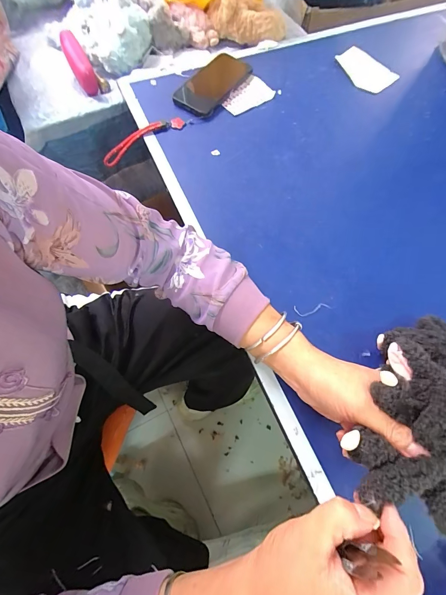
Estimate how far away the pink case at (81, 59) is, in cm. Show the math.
Endpoints: (61, 30), (96, 96)
Physical span ~ 14.1 cm
Apparent span = sqrt((96 - 61)**2 + (96 - 30)**2) = 75 px
Focal length ~ 300 px
Distance from the camera = focal length * physical span / apparent span = 300 * 14.1 / 75 = 56.4 cm
